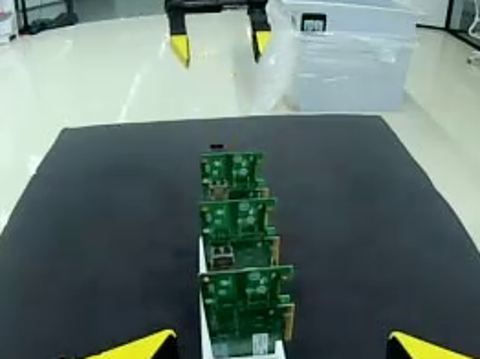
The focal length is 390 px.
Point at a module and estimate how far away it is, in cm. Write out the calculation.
Pixel: (246, 303)
Opposite edges: (206, 316), (294, 308)
Size in the image = √((294 − 206)² + (316 − 308)²) = 88 px
Actual size ≈ 6.8 cm
Distance = focal length × actual size / size in the image = 390 × 6.8 / 88 = 30.1 cm
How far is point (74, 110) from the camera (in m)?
2.58
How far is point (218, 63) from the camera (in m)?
3.46
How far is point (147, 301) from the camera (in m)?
0.40
